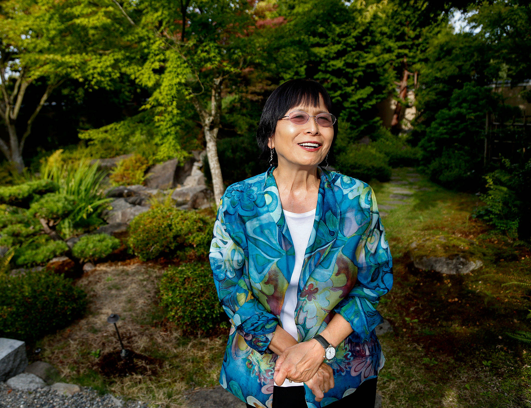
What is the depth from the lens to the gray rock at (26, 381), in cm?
296.3
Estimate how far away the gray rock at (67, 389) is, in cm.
287.1
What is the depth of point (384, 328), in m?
3.404
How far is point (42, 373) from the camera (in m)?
3.143
